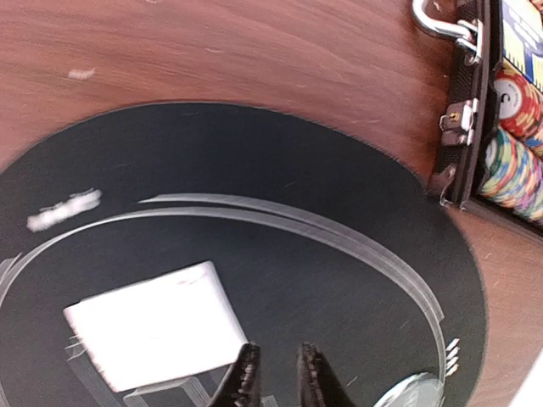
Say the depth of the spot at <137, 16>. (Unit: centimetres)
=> ~11.8cm.
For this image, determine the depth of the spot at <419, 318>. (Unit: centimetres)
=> ~16.4cm.
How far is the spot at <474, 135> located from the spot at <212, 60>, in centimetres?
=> ~13.9cm.
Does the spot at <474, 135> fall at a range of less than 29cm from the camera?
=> Yes.
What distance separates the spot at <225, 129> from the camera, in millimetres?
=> ~131mm.
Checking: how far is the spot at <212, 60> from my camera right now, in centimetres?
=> ~12.8cm.
